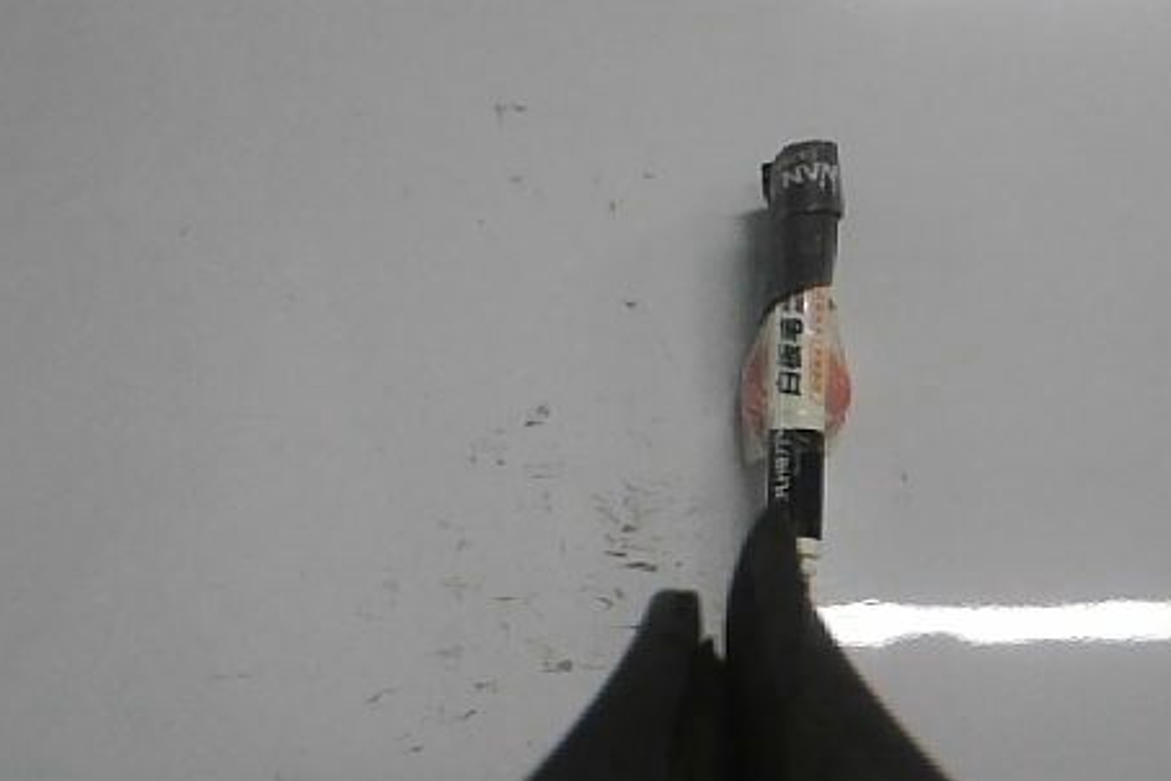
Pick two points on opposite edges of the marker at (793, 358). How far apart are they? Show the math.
True size ≈ 2.5 cm
Opposite edges: (748, 358), (843, 358)
Size in the image = 843 − 748 = 95 px
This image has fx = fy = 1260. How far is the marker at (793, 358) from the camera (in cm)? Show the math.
Distance = focal length × true size ÷ size in the image = 1260 × 2.5 ÷ 95 = 33.2 cm
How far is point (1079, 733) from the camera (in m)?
0.332
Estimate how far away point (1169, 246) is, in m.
0.366
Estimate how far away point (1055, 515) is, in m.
0.346
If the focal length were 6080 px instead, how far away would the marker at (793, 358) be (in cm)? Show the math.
Distance = focal length × true size ÷ size in the image = 6080 × 2.5 ÷ 95 = 160.0 cm
